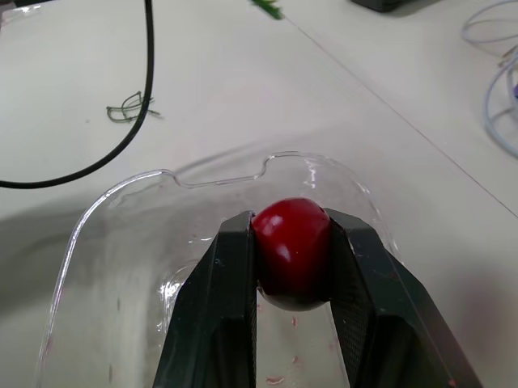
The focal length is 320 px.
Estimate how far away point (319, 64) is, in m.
0.37
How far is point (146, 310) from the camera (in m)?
0.21
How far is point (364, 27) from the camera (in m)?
0.41
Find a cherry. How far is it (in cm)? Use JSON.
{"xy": [291, 251], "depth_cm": 7.8}
